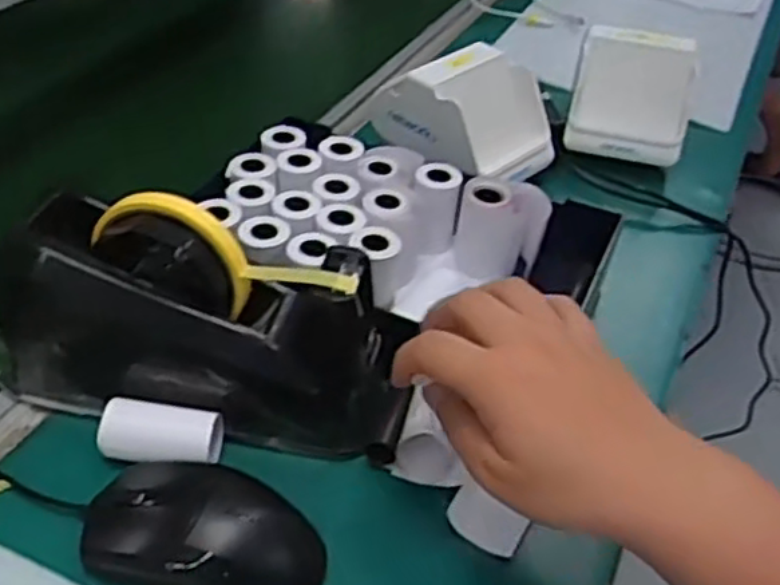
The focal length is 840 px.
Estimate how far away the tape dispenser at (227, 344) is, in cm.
45.3
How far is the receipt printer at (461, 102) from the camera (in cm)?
65.3
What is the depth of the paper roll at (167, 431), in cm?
44.4
